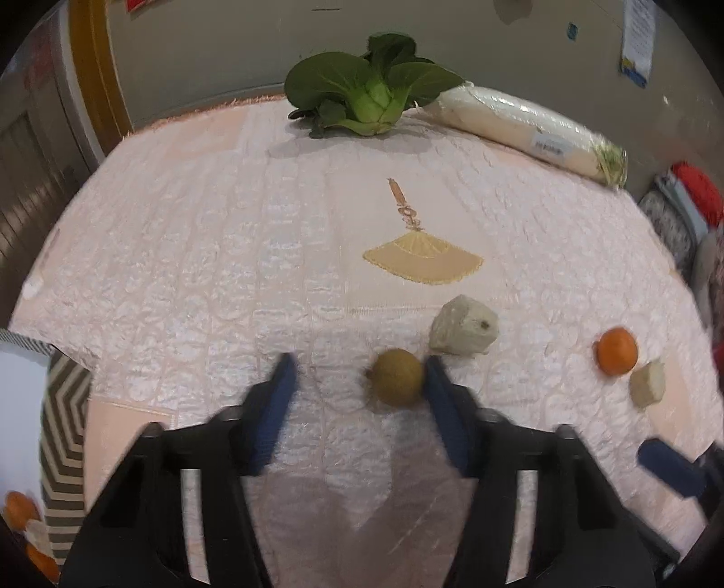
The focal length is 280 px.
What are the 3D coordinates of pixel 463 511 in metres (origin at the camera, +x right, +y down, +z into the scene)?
(0.047, 0.096, 0.089)

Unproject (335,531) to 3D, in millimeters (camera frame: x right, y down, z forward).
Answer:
(-9, 98, 85)

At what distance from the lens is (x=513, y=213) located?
0.20 m

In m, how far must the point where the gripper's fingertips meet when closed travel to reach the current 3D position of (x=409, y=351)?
0.03

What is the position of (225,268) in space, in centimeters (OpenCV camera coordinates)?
(-8.0, -1.6, 15.5)

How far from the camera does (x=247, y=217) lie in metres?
0.18

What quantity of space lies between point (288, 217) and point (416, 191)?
3.95 inches

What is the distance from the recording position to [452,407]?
8.4 centimetres

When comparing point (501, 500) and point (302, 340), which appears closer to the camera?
point (501, 500)

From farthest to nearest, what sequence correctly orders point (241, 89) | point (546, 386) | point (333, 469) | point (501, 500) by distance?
1. point (241, 89)
2. point (546, 386)
3. point (333, 469)
4. point (501, 500)

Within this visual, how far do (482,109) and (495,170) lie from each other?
0.08 m

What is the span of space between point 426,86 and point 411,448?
1.004 ft

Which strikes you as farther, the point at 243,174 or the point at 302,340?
the point at 243,174

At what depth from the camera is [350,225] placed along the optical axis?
0.18 meters

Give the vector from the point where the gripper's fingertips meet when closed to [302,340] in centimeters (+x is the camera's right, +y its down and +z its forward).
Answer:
(-2.7, -1.2, 0.3)

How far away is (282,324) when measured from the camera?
0.450ft

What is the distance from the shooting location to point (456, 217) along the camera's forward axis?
0.626 ft

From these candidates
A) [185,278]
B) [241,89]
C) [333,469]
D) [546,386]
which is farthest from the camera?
[241,89]

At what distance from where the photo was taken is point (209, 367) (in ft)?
0.40

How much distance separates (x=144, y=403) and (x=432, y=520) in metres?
0.15

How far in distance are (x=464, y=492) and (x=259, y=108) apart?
17.56 inches

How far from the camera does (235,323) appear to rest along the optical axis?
0.14 meters

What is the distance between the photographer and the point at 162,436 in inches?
2.40

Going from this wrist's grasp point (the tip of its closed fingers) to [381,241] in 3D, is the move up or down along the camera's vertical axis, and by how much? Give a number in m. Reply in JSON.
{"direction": "up", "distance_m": 0.068}

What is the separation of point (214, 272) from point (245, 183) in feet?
0.30

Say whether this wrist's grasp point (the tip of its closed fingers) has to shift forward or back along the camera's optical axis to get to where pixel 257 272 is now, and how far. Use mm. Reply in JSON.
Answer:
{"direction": "forward", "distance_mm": 24}

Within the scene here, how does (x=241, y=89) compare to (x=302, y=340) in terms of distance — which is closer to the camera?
(x=302, y=340)
